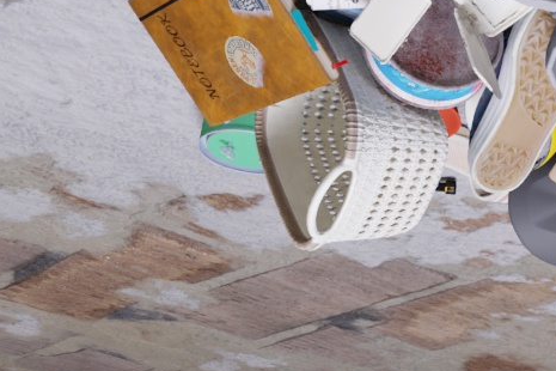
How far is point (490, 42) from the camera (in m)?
1.11
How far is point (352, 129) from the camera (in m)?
1.05
